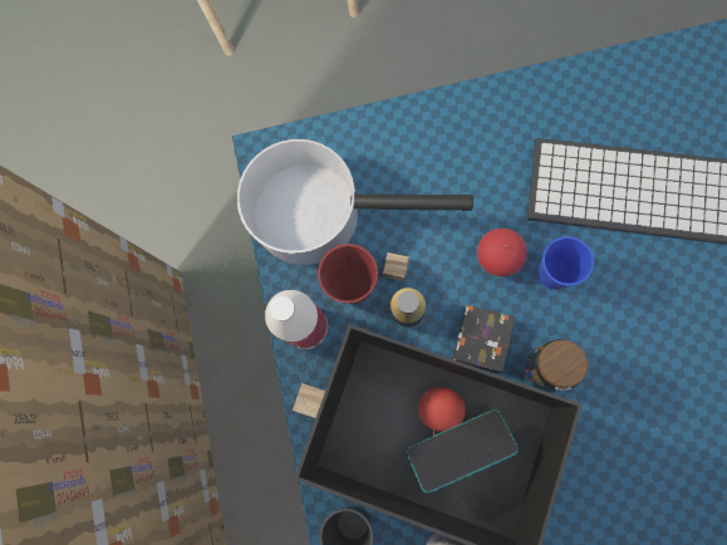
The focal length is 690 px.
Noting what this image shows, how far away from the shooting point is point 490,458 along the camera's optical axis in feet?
3.00

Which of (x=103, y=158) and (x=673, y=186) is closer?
(x=673, y=186)

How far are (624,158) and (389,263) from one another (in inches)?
15.39

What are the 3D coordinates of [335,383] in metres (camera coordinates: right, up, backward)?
(-0.036, -0.145, -0.897)

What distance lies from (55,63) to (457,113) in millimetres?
1467

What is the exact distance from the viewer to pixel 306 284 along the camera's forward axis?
1.05 meters

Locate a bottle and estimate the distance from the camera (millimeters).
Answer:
(296, 319), 875 millimeters

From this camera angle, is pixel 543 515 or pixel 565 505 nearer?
pixel 543 515

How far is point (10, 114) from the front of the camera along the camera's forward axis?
6.600 ft

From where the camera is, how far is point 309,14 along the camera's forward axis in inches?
79.00

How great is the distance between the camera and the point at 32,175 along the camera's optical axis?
1969 mm

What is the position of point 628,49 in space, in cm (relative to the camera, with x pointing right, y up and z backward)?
(42.2, 35.5, -109.2)

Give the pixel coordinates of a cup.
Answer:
[348, 274]

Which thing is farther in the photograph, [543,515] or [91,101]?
[91,101]

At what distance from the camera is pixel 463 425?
943mm

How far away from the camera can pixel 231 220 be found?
1.90 metres

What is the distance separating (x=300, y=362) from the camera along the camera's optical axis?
3.384ft

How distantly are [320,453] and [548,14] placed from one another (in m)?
1.50

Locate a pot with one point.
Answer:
[314, 201]

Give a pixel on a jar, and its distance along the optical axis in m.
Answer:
(556,366), 0.899 m

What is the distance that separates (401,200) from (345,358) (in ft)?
0.76
